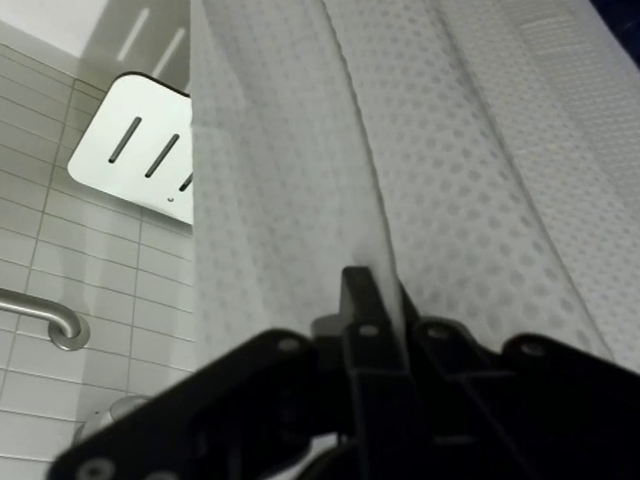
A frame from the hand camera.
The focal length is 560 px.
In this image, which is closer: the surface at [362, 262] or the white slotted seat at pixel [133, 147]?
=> The surface at [362, 262]
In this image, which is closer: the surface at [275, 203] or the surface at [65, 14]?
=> The surface at [275, 203]
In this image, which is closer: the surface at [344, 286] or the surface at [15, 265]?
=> The surface at [344, 286]
